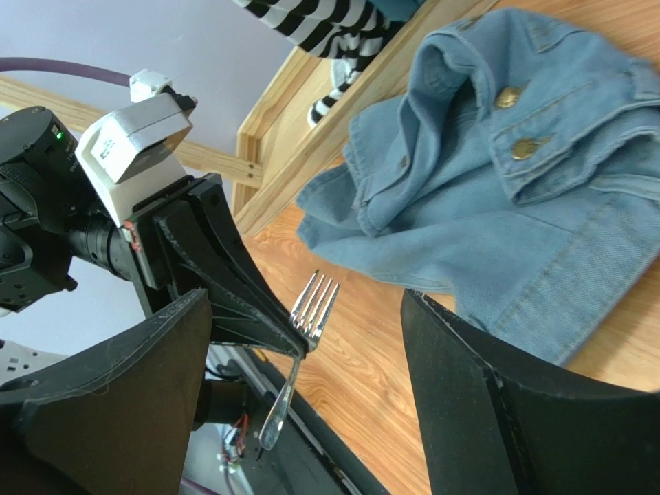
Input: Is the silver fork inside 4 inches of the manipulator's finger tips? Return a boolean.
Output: false
